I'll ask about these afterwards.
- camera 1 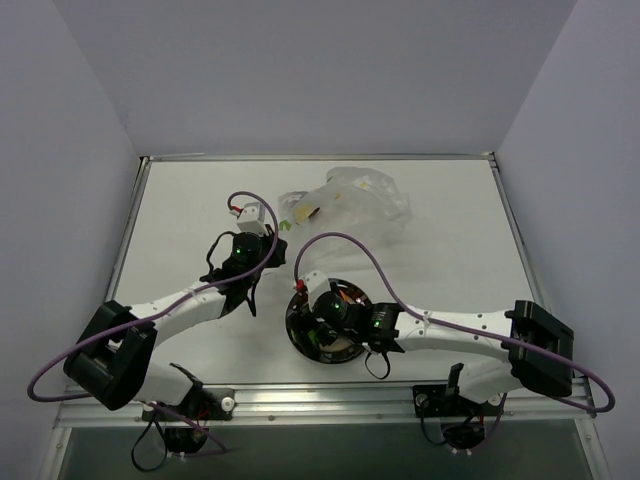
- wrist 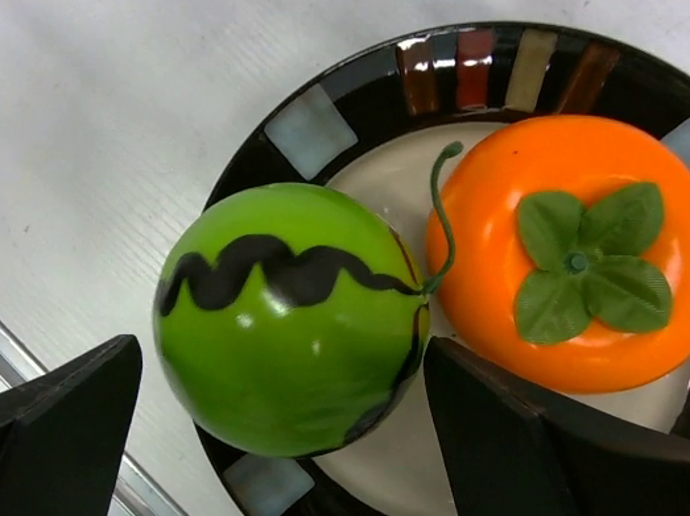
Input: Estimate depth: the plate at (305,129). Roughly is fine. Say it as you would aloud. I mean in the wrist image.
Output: Nineteen centimetres.
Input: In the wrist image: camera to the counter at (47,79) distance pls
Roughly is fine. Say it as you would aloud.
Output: Twenty-three centimetres.
